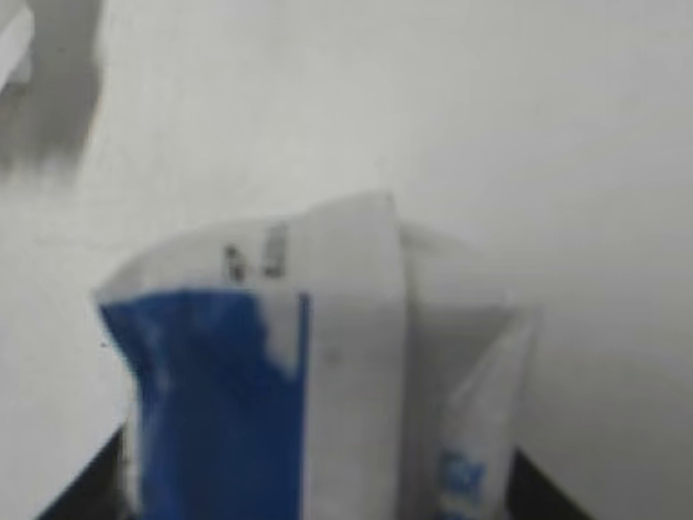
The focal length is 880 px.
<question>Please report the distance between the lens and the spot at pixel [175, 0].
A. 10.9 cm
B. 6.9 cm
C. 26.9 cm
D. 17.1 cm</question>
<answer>D.</answer>
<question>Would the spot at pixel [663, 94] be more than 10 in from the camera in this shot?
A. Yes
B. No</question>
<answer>B.</answer>
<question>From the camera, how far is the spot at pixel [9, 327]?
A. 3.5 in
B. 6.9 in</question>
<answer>B.</answer>
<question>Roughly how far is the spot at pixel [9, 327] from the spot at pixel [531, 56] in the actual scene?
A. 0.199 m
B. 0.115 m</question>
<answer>B.</answer>
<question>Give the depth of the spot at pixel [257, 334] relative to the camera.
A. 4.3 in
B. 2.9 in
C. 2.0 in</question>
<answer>B.</answer>
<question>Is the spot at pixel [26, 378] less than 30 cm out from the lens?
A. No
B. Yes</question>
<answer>B.</answer>
